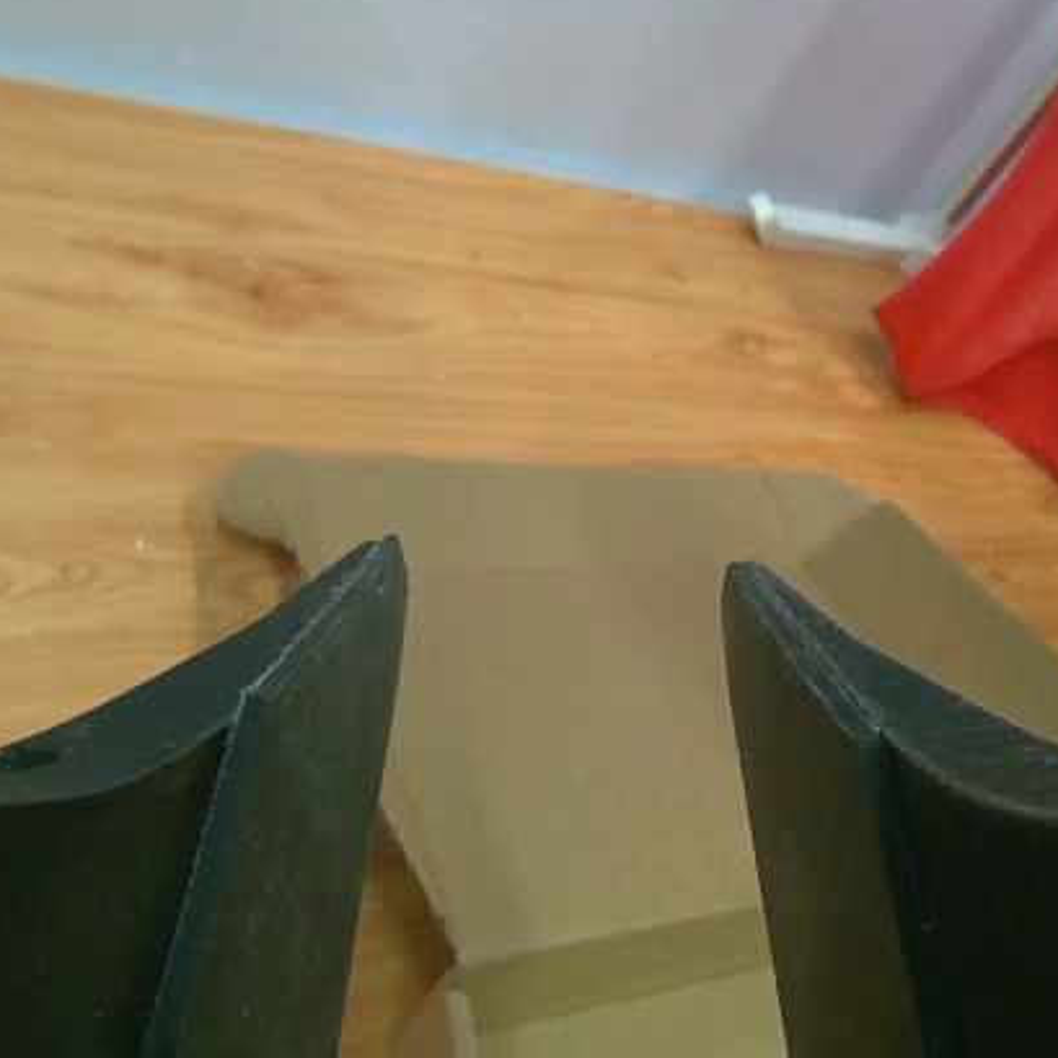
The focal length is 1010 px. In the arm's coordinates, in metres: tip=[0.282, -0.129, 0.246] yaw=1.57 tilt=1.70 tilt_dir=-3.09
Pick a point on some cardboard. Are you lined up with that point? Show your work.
Cardboard: at (562, 798)
Spot straight below the gripper: (253, 1045)
Error right in the picture ≈ 0.095 m
Error up in the picture ≈ 0.099 m
Picture right, in the arm's axes = (cos(yaw), sin(yaw)) = (cos(1.57), sin(1.57)) = (0.001, 1.000)
Picture up, in the arm's axes = (-sin(yaw), cos(yaw)) = (-1.000, 0.001)
Move = error right × picture right + error up × picture up = 0.095 × (0.001, 1.000) + 0.099 × (-1.000, 0.001) = (-0.099, 0.095) m
New position = tip + move = (0.282, -0.129) + (-0.099, 0.095) = (0.183, -0.034) m
Distance to move = √((-0.099)² + 0.095²) = 0.137 m
Lined up (within 0.02 m)? 0.137 ≥ 0.02, so no
